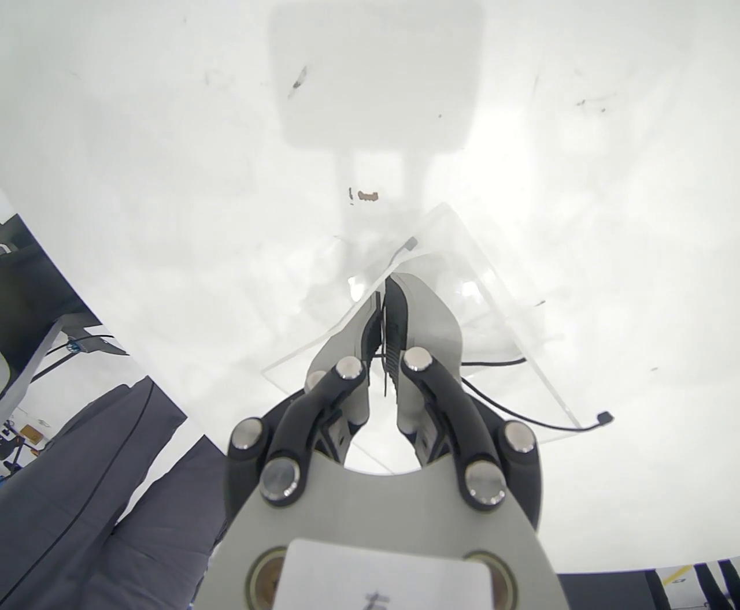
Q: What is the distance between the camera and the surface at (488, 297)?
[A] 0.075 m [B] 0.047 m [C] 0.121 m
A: C
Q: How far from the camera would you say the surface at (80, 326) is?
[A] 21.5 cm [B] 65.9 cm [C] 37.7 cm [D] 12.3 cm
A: B
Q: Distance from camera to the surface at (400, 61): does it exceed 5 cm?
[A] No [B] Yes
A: B
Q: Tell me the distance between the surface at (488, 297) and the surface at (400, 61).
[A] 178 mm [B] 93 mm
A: B
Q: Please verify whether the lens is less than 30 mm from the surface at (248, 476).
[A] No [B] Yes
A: A
